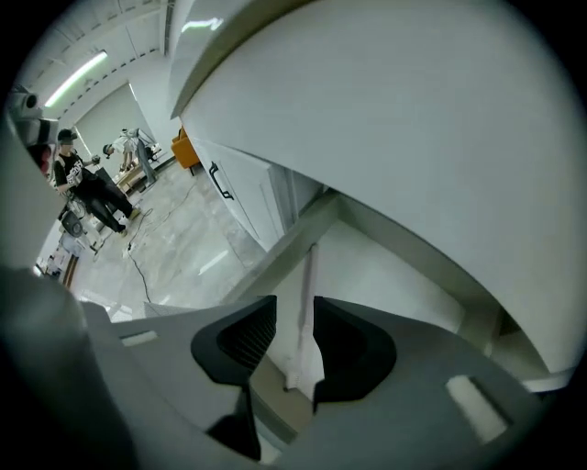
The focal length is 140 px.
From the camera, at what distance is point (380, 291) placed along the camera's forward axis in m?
0.143

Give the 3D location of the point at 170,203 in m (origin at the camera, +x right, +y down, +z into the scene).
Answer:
(-1.444, -0.315, 1.259)

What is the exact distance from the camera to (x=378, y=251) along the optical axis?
0.163 meters

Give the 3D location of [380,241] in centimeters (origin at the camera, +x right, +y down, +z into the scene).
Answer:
(10.9, 1.4, 16.3)

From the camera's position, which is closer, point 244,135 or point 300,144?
point 300,144

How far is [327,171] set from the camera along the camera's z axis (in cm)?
7.6

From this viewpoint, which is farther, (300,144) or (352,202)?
(352,202)

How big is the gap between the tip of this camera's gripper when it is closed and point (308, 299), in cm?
6.5

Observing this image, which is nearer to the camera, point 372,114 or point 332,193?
point 372,114

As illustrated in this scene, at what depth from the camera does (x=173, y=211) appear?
1.146 meters

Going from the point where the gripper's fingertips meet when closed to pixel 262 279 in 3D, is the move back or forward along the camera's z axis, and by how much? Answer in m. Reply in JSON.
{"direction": "forward", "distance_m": 0.036}

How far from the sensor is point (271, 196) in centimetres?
15.5

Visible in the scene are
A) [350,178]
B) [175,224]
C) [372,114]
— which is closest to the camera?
[372,114]

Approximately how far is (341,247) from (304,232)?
6.0 centimetres

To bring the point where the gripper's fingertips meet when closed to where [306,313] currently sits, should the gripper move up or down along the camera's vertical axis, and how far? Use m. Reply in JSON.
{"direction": "down", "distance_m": 0.047}

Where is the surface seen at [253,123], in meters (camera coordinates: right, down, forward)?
(-0.033, -0.084, 0.091)

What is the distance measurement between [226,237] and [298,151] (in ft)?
3.018

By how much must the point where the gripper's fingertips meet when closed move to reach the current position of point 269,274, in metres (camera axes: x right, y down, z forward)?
(-0.022, -0.006, 0.039)

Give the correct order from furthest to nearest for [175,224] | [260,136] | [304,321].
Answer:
1. [175,224]
2. [304,321]
3. [260,136]

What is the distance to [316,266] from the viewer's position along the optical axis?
6.89 inches

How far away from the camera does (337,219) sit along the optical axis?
0.196 m

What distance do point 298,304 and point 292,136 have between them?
17.1 centimetres

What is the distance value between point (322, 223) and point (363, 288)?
0.312 ft

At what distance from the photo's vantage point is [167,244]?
873 mm

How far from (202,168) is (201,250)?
157.1 centimetres

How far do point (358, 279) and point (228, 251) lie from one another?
2.653 ft

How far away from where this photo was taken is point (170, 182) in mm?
1669
